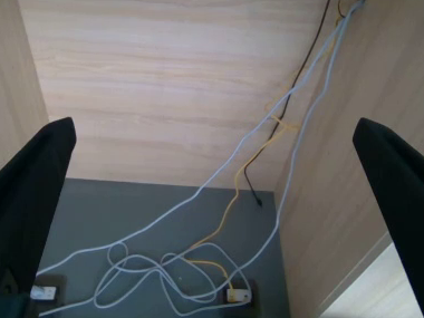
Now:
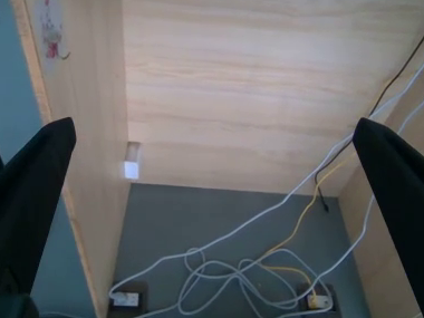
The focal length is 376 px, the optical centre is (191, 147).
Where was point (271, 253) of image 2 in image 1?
[196, 247]
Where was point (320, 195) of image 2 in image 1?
[251, 189]
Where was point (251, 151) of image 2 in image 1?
[176, 144]
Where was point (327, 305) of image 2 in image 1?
[246, 298]
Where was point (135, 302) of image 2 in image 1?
[51, 296]
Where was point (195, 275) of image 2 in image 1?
[116, 268]
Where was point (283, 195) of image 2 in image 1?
[218, 190]
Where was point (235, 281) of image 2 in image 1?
[155, 275]
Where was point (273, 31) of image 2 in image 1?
[171, 23]
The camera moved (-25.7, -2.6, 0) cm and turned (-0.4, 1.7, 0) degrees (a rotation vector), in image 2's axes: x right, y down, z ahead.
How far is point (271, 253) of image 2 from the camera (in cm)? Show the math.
In image 1: (196, 247)
Lens distortion: small
Without the rotation = (196, 247) rotated by (0.4, -1.7, 0) degrees = (185, 244)
Disparity in x = 185 - 271 = -86 px
Pixels from centre = 185 - 191 = -6 px
Depth = (focal length * move right - pixels from centre * move ahead) / disparity = (376 * (-25.7) - (-6) * 0) / (-86) = (-9663.2 - 0) / (-86) = -9663.2 / (-86) = 112.4 cm
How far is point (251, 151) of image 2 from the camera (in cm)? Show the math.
In image 1: (176, 144)
Lens distortion: small
Without the rotation = (176, 144) rotated by (0.4, -1.7, 0) degrees = (165, 141)
Disparity in x = 165 - 251 = -86 px
Pixels from centre = 165 - 191 = -26 px
Depth = (focal length * move right - pixels from centre * move ahead) / disparity = (376 * (-25.7) - (-26) * 0) / (-86) = (-9663.2 - 0) / (-86) = -9663.2 / (-86) = 112.4 cm
